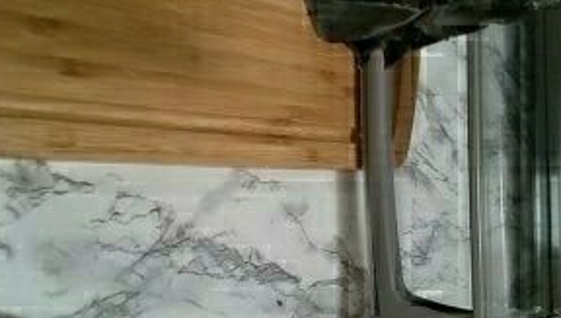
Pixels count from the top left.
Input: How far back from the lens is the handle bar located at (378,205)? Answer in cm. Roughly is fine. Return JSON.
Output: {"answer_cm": 33}
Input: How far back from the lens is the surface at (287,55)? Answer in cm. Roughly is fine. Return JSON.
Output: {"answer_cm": 31}
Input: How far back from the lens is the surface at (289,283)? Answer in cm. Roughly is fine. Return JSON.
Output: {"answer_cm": 33}
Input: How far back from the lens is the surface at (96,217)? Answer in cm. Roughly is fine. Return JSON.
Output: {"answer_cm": 26}
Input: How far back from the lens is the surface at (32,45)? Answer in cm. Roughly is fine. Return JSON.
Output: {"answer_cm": 24}
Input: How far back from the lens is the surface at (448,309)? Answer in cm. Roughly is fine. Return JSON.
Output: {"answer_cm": 32}
